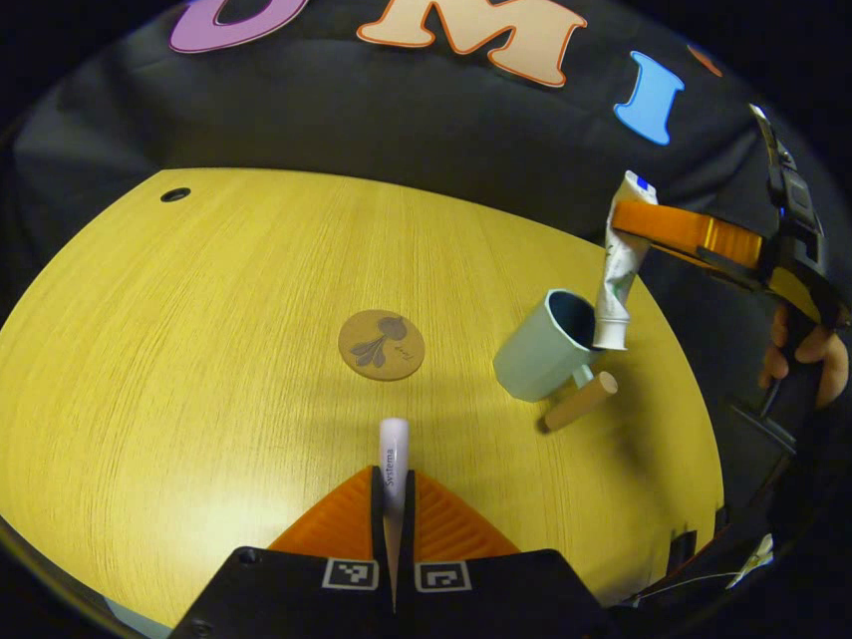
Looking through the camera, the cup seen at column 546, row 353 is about 249 mm away.
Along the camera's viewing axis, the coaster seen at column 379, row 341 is 312 mm out.
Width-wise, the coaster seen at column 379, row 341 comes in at 85 mm.
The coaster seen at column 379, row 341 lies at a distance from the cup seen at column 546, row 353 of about 158 mm.
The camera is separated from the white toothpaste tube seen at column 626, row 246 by 190 mm.
